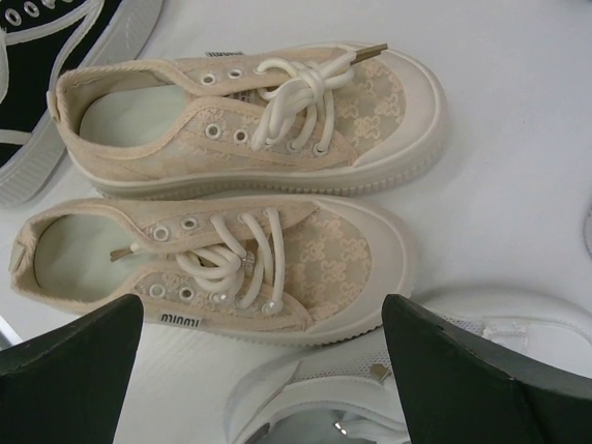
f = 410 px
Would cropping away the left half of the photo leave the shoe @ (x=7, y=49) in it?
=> No
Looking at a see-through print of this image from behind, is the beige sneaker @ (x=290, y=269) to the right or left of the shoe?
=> Left
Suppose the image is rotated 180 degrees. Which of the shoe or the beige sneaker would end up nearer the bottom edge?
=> The shoe
